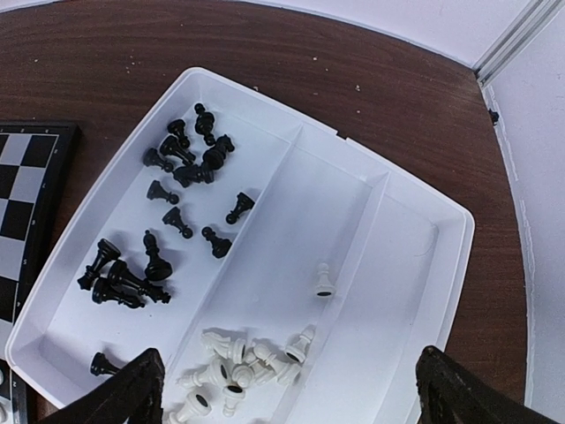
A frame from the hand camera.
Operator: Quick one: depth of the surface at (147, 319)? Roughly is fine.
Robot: 0.19 meters
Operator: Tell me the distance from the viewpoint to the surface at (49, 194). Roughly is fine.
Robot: 0.19 meters
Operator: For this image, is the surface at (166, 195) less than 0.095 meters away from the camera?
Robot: nope
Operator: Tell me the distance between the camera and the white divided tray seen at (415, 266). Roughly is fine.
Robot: 0.24 meters
